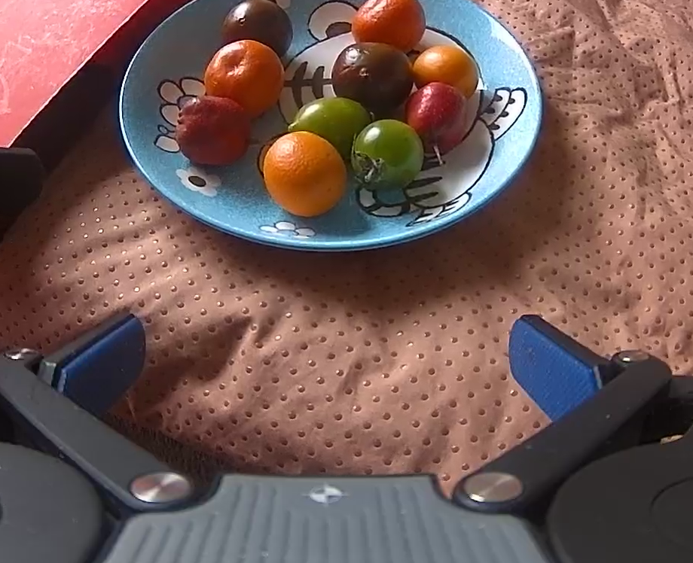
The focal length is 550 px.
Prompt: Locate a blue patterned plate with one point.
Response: (510, 56)

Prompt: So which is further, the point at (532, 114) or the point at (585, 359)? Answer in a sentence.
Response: Ranking the point at (532, 114) and the point at (585, 359) by depth, the farther comes out as the point at (532, 114).

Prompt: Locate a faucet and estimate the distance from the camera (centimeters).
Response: I can't find the faucet in this picture.

